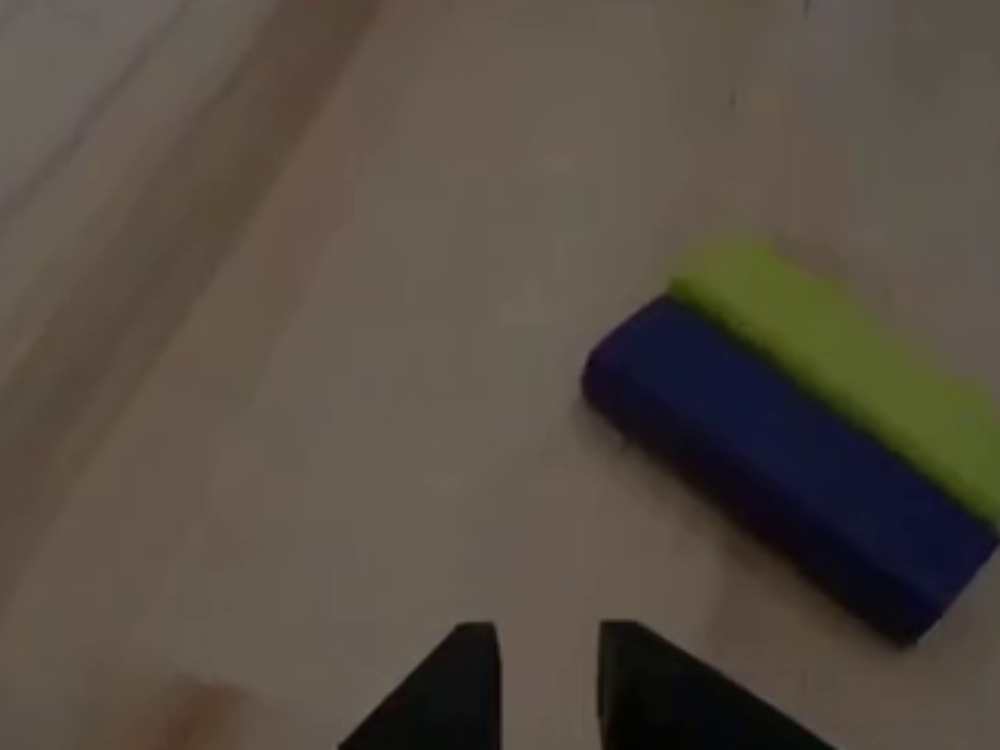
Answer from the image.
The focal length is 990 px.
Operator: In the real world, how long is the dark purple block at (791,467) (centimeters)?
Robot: Around 7.4 cm long.
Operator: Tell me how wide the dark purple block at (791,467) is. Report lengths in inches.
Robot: Just about 1.0 in.
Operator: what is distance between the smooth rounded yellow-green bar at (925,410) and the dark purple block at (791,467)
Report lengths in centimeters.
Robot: They're about 3.2 cm apart.
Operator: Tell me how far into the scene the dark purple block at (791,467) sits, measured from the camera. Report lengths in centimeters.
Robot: That's 17.2 cm.
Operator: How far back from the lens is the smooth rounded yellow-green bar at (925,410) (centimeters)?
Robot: Depth: 18.2 cm.
